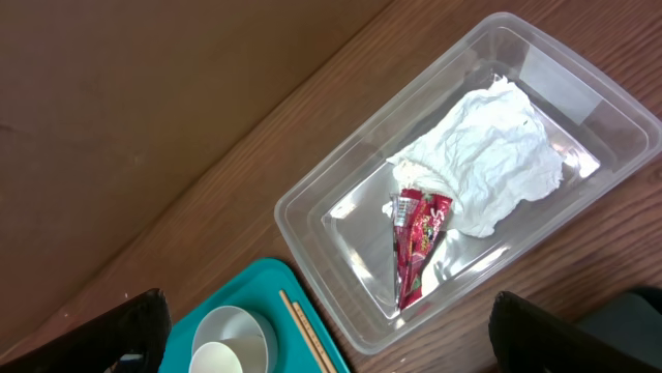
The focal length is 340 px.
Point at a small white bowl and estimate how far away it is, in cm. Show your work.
Position in the image: (235, 325)
Opposite edges: (198, 326), (277, 351)
Apparent span = √((277 - 198)² + (351 - 326)²) = 83 px
Real span ≈ 11.5 cm
Depth = focal length × real span / apparent span = 340 × 11.5 / 83 = 47.1 cm
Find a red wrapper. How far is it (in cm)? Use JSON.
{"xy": [421, 208], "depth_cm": 36.5}
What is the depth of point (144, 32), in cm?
34.2
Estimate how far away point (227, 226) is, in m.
0.53
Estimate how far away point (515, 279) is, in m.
0.36
